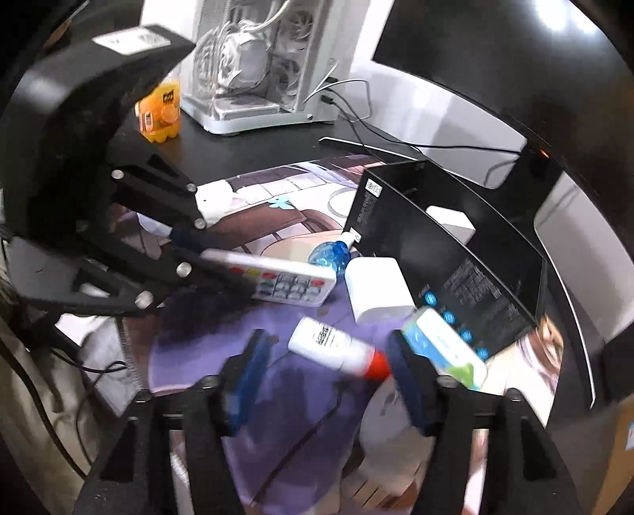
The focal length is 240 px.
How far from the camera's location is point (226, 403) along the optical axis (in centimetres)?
6.6

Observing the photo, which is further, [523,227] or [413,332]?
[523,227]

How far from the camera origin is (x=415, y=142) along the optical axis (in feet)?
2.024

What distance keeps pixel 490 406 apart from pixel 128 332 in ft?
0.681

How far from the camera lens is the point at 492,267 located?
0.225 metres

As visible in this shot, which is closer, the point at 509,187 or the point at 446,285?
the point at 446,285

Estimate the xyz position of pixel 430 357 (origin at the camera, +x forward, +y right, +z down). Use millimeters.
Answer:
(147, 69, 56)

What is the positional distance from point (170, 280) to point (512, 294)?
197 millimetres

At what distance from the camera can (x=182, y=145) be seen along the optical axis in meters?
0.298

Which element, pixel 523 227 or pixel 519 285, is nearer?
pixel 519 285

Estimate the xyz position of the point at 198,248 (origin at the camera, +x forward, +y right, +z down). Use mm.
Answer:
(125, -75, -15)

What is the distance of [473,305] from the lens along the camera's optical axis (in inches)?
5.91

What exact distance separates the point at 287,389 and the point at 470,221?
0.239 metres

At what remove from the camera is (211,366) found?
0.427 feet

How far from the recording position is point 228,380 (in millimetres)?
76

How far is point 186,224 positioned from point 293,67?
428mm

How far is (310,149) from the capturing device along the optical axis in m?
0.344

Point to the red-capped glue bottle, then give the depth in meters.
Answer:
(337, 348), 0.138 meters
